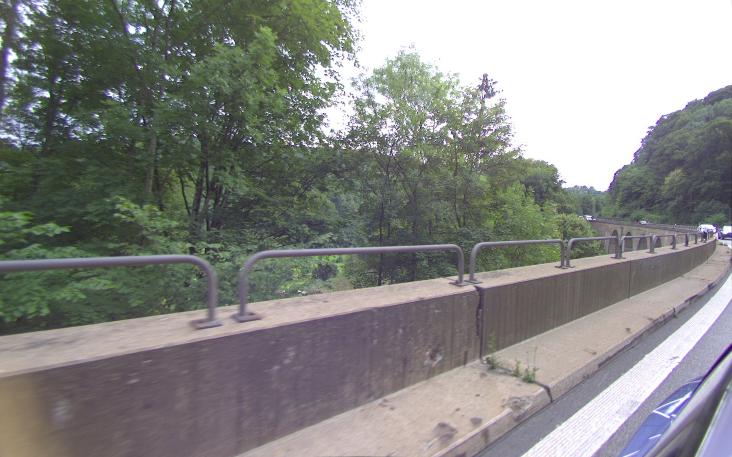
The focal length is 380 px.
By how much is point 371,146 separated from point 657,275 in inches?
470

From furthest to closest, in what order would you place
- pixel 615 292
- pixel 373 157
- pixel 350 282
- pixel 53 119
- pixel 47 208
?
pixel 350 282 > pixel 373 157 > pixel 53 119 > pixel 47 208 > pixel 615 292

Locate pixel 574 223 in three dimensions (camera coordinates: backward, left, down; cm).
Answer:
(-7610, -4296, -11)

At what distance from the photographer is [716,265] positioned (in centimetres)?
1277

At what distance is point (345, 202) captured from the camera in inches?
538

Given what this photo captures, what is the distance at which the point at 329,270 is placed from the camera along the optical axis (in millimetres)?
14489

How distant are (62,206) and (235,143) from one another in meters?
5.73

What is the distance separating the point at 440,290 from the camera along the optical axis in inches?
757

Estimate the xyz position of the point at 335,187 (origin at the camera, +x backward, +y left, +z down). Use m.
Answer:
(-19.22, 1.32, -1.79)

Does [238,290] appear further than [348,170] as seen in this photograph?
No

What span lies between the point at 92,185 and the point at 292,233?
17.6 ft

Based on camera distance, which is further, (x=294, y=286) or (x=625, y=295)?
(x=294, y=286)

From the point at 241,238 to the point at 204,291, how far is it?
3.29 metres

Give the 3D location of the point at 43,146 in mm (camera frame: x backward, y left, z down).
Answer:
(-12816, 10761, -2538)

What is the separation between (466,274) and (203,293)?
12593mm

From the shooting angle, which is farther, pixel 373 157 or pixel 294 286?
pixel 373 157

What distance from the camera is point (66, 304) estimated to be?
677 centimetres

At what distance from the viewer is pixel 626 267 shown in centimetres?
678

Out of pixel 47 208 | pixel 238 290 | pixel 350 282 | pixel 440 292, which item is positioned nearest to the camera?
pixel 238 290

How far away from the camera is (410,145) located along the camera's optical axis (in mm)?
14674

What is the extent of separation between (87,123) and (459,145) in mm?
13716

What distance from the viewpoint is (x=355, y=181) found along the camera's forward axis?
16.2m

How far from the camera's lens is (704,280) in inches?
369
